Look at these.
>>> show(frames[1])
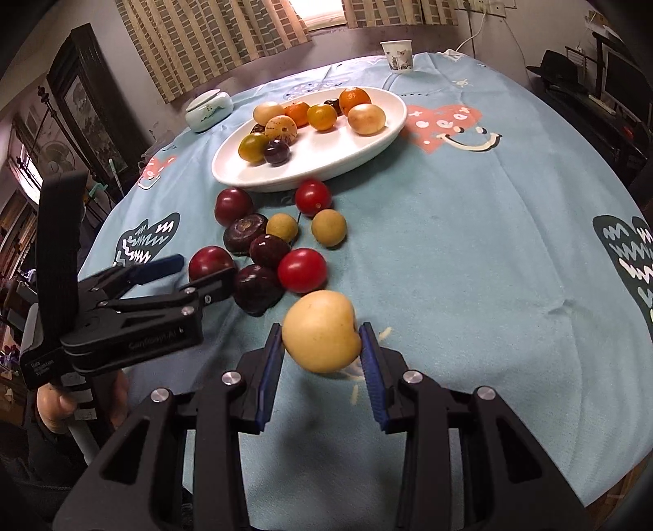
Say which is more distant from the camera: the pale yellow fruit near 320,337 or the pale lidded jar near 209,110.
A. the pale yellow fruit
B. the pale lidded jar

B.

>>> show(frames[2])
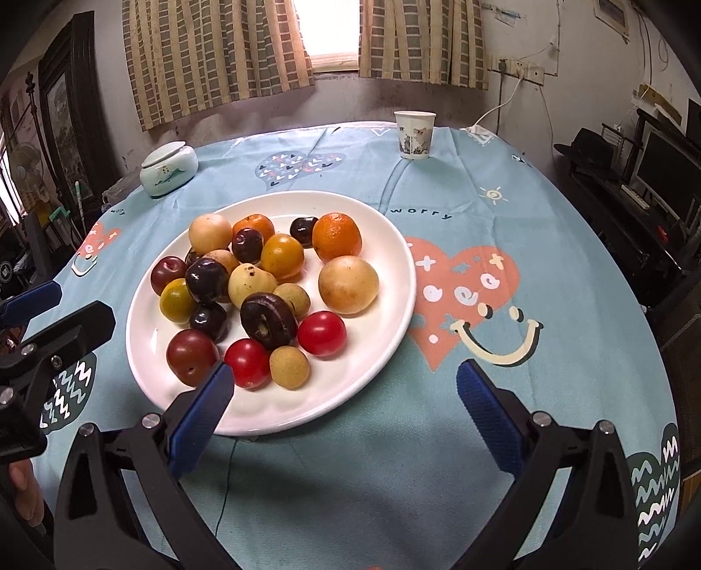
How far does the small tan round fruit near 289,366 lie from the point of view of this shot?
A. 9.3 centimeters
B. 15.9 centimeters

B.

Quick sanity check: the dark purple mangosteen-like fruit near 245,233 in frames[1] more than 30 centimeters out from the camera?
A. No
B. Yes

A.

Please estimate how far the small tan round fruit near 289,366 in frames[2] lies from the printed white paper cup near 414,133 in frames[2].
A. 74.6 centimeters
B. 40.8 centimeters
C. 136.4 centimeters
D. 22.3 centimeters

B.

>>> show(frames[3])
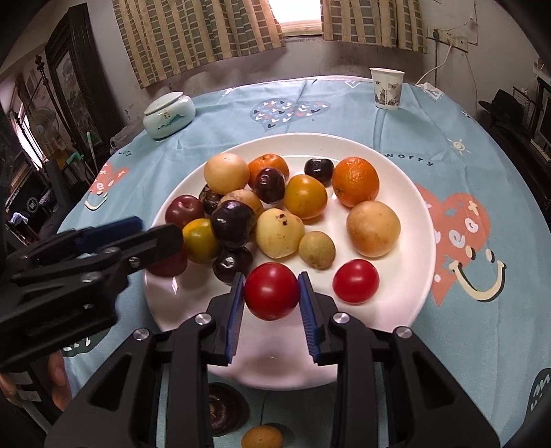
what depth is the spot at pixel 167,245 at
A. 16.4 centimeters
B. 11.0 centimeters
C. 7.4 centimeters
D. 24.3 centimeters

B.

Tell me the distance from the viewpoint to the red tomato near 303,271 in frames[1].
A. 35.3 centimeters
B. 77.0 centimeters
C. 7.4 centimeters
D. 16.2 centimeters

D.

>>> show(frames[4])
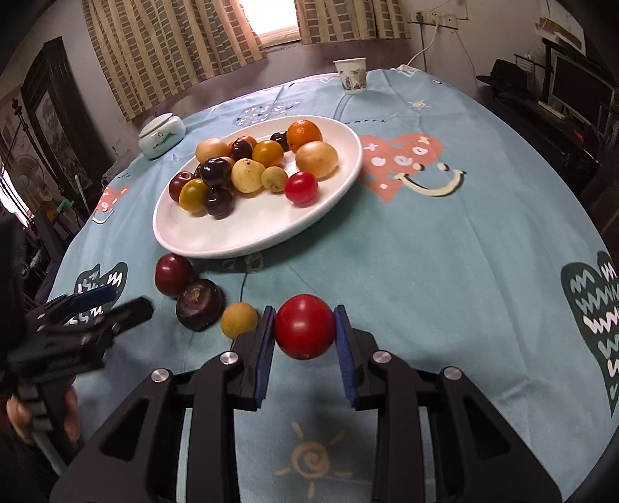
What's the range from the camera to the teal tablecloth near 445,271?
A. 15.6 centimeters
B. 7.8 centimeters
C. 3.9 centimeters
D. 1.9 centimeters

A.

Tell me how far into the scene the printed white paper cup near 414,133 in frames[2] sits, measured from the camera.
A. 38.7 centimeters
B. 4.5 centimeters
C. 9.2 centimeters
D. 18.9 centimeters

A.

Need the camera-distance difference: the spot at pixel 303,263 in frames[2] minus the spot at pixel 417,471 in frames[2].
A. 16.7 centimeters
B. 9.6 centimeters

B.

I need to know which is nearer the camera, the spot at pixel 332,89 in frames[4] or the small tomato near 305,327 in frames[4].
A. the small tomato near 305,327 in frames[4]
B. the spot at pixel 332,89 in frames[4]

A.

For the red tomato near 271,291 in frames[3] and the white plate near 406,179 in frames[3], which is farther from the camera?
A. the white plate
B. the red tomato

A.

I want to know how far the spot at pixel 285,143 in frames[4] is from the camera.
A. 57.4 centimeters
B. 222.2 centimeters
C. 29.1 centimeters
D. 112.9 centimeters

C.

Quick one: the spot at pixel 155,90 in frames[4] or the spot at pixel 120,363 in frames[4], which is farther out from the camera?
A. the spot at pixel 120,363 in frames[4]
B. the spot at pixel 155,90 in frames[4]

B.

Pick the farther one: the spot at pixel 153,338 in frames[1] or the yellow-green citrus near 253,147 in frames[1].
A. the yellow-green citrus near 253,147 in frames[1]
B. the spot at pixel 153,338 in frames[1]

A.

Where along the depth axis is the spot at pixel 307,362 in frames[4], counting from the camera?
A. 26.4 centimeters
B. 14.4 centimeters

B.

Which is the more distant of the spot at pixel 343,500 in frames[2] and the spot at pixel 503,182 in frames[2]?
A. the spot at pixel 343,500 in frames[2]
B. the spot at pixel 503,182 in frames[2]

B.

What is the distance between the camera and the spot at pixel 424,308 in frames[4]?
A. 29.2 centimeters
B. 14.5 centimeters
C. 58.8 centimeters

B.

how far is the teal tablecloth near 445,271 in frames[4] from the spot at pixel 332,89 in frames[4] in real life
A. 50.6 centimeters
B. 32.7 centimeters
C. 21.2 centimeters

A.

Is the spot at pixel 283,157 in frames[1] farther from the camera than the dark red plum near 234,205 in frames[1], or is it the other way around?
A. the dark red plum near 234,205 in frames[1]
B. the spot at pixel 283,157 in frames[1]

B.

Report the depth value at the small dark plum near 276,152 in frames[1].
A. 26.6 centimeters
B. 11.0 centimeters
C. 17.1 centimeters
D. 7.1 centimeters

A.

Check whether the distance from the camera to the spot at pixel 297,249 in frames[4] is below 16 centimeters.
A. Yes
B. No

B.

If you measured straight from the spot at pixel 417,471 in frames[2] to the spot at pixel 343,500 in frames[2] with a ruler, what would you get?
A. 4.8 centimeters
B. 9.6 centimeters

A.

